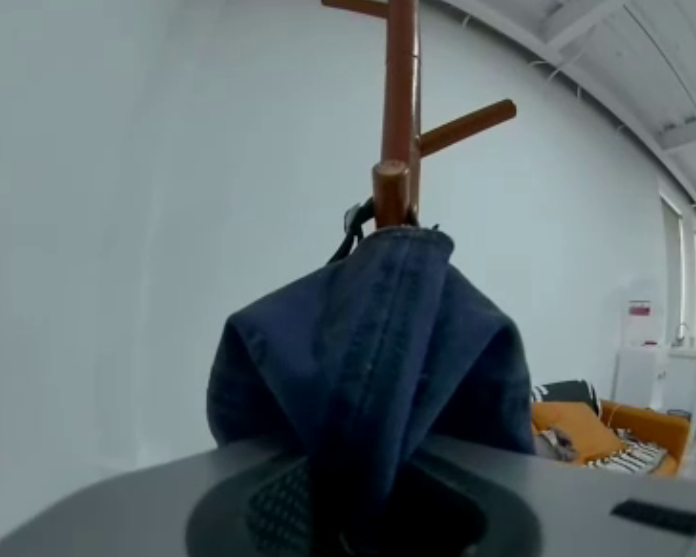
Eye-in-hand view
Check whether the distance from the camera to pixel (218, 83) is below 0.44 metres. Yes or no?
no
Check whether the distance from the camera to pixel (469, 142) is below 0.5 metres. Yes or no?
no
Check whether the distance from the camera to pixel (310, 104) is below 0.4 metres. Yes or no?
no
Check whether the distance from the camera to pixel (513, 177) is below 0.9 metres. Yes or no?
no
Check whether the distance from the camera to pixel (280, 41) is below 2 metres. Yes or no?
yes
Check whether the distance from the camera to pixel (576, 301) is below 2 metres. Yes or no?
yes
